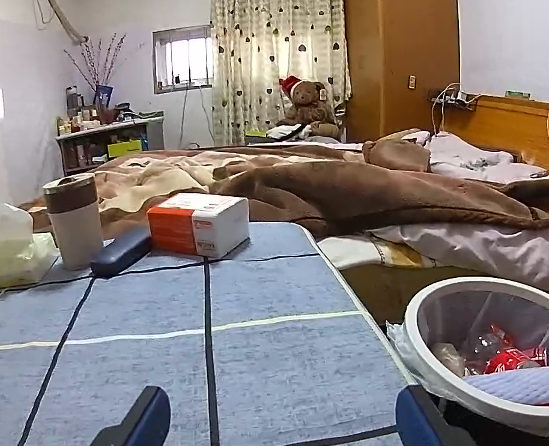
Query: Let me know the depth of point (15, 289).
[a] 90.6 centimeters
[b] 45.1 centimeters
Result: b
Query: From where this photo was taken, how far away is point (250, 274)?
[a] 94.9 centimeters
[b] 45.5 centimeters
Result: b
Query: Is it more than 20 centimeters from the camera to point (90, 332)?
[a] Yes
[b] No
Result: a
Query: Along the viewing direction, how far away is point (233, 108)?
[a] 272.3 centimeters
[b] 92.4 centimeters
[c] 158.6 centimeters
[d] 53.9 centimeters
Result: a
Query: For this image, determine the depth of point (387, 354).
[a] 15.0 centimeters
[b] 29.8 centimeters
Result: b
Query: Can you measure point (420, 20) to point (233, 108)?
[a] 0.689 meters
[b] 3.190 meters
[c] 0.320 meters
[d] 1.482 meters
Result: d
